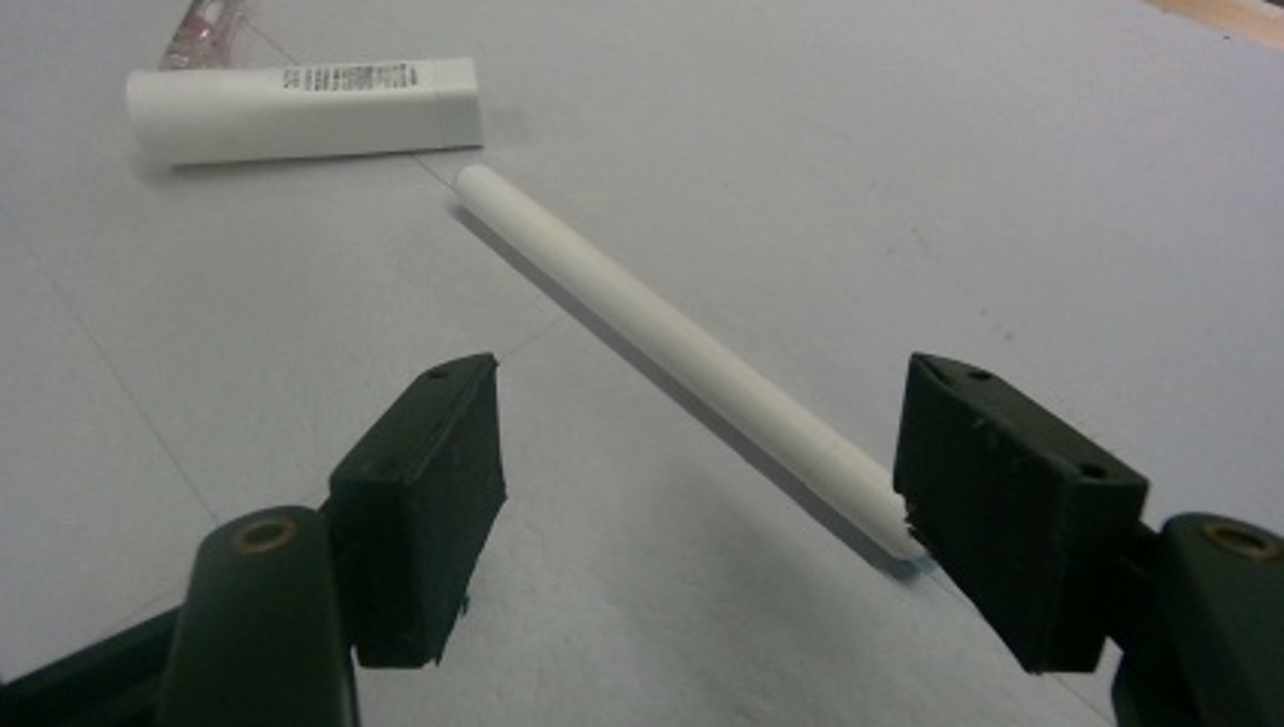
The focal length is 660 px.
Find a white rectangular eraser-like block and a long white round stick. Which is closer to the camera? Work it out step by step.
White rectangular eraser-like block: pixel (225, 113), depth ≈ 17.2 cm
Long white round stick: pixel (782, 428), depth ≈ 13.8 cm
Compare the depths: 13.8 < 17.2
Closer to the camera: long white round stick
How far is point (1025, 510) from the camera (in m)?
0.071
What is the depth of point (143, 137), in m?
0.170
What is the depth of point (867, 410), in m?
0.153
